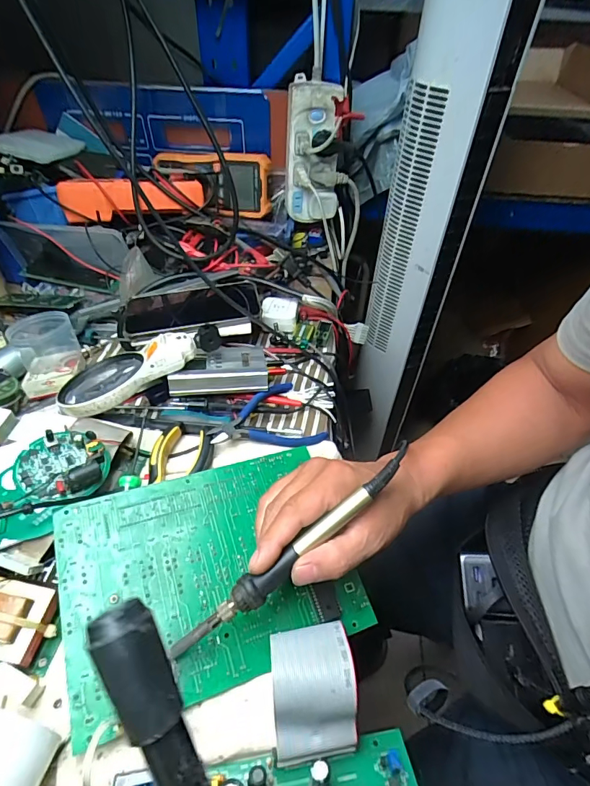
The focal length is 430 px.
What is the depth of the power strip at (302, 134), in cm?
64.7
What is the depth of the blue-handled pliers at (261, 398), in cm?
44.3
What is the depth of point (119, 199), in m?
0.553
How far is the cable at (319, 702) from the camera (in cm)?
28.1
